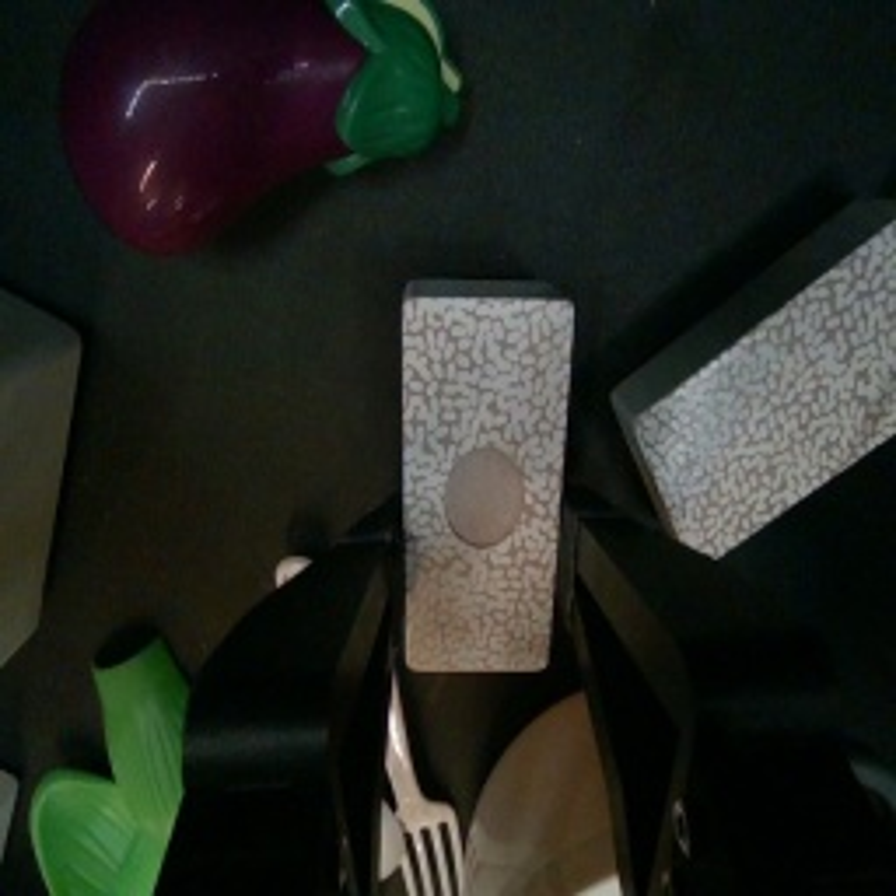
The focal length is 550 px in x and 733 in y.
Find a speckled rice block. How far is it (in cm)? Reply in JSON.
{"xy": [477, 474], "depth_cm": 12.3}
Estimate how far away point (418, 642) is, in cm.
13.3
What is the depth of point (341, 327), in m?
0.149
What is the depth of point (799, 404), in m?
0.128
